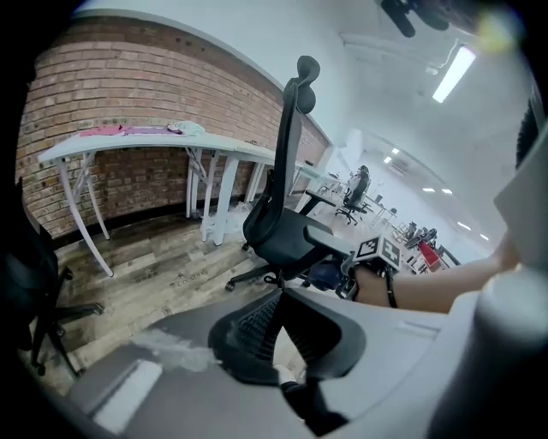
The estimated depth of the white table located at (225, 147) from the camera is 51.1 cm.
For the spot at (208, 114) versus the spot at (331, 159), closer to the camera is the spot at (208, 114).
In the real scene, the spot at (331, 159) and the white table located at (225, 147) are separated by 303.3 cm, point to point.
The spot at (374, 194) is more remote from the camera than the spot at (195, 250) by 351.9 cm.
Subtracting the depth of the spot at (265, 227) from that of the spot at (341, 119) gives 151.2 cm.
